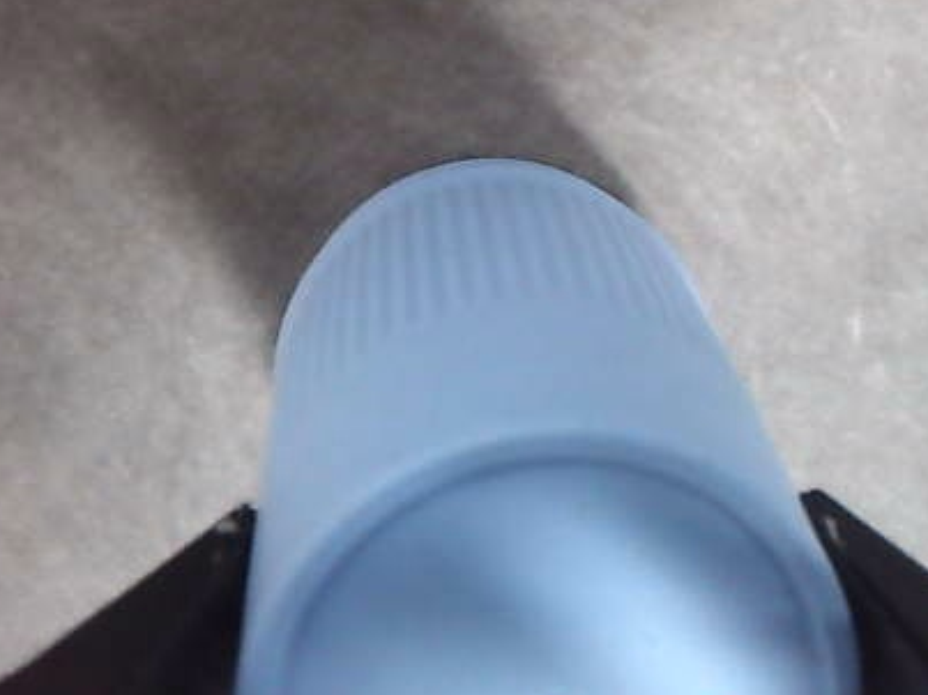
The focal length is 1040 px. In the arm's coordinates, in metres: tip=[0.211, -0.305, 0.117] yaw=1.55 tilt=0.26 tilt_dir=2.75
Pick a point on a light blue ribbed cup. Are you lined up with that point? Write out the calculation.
Light blue ribbed cup: pixel (544, 608)
Spot straight below the gripper: (541, 532)
Offset right in the image ~ -0.003 m
Offset up in the image ~ 0.004 m
Image right, in the arm's axes = (cos(yaw), sin(yaw)) = (cos(1.55), sin(1.55)) = (0.021, 1.000)
Image up, in the arm's axes = (-sin(yaw), cos(yaw)) = (-1.000, 0.021)
Move = offset right * image right + offset up * image up = -0.003 * (0.021, 1.000) + 0.004 * (-1.000, 0.021) = (-0.004, -0.003) m
Goal = tip + move = (0.211, -0.305) + (-0.004, -0.003) = (0.207, -0.308) m
Length of the move = sqrt((-0.004)**2 + (-0.003)**2) = 0.005 m
Lined up (within 0.02 m)? 0.005 < 0.02, so yes
